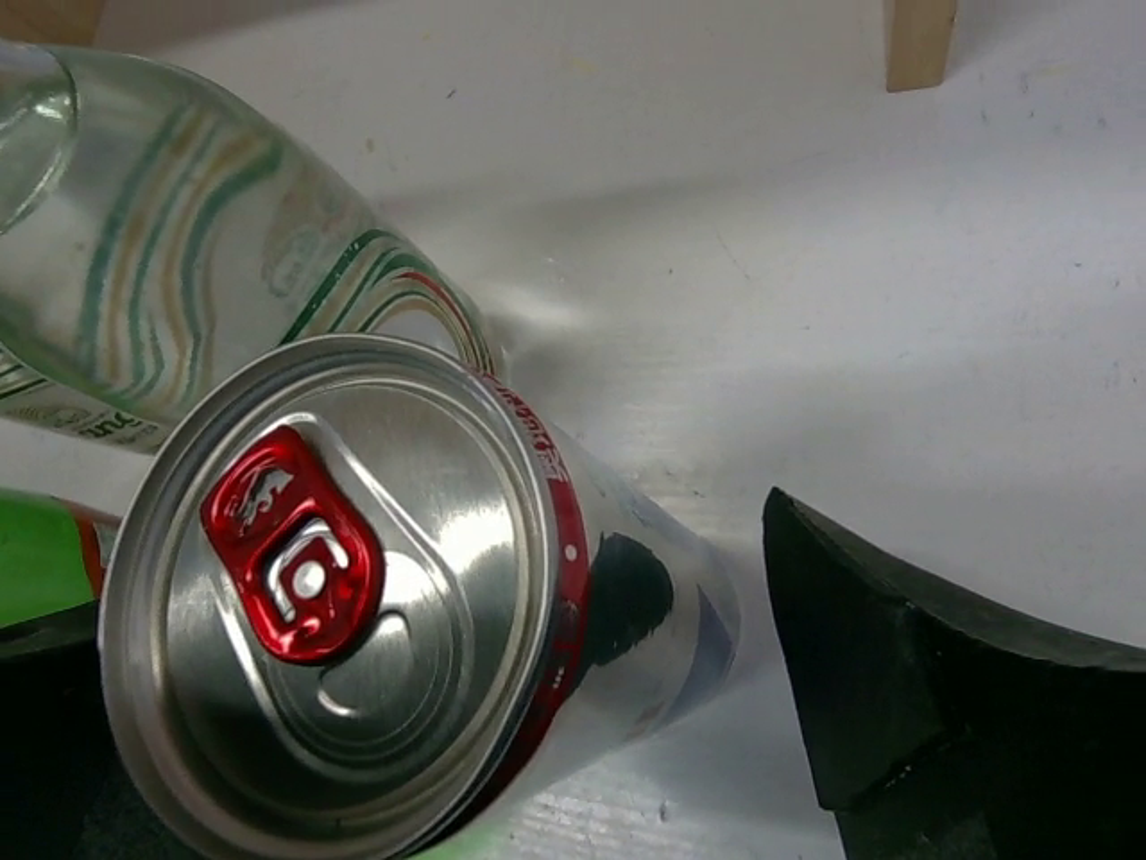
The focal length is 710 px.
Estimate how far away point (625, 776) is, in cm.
17.8
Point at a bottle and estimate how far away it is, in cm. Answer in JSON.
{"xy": [181, 240], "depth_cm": 11.3}
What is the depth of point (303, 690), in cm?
6.9
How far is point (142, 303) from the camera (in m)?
0.113
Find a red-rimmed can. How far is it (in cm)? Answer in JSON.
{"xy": [391, 608], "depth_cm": 6.9}
